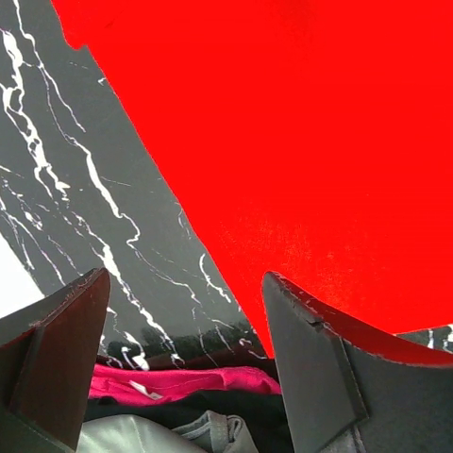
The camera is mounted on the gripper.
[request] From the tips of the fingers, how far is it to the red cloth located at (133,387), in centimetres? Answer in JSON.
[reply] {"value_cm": 23.4}
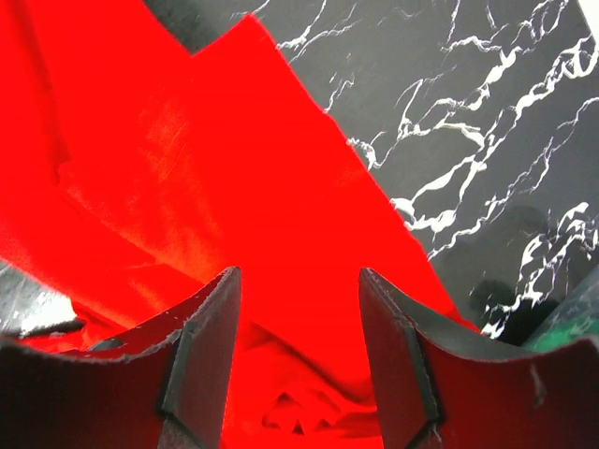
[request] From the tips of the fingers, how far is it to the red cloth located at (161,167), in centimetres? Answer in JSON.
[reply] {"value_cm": 10.1}
